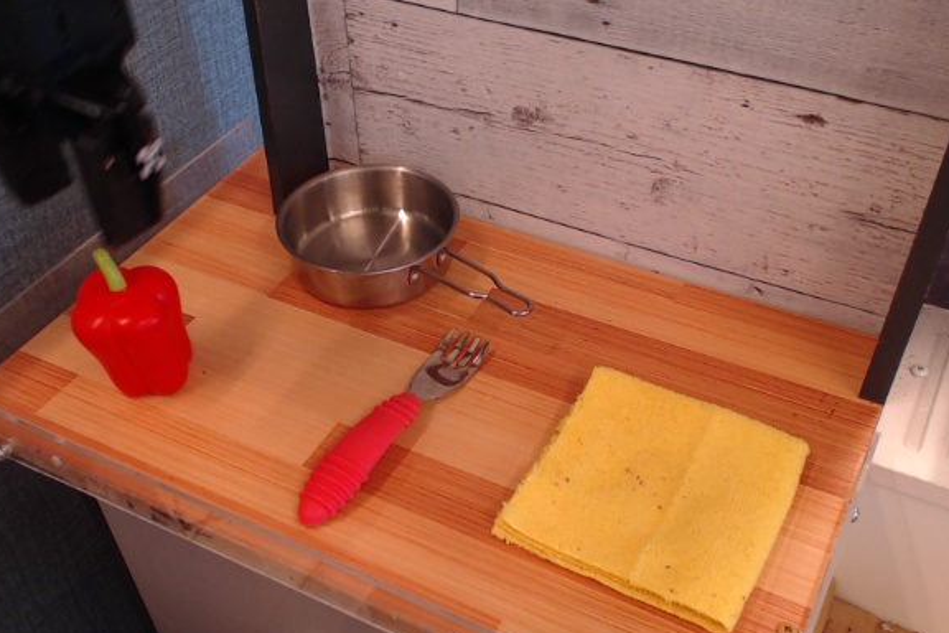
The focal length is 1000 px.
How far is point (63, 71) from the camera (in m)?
0.363
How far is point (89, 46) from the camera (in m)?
0.368
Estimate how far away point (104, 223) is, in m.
0.386
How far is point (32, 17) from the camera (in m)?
0.344
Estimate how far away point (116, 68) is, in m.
0.367
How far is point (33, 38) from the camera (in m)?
0.348
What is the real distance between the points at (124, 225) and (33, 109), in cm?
5.3
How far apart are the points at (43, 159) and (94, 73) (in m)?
0.070
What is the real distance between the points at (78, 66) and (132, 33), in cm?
2.7
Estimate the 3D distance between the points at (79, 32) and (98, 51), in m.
0.011
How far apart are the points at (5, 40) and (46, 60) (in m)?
0.015
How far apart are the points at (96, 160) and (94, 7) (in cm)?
5.6
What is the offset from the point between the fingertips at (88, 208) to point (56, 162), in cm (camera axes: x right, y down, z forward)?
-1.7, -2.1, 0.9
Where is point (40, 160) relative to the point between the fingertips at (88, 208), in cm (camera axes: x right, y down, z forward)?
-2.1, -2.0, 0.2
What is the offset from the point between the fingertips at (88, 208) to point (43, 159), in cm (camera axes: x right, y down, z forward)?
-2.0, -2.1, 0.3
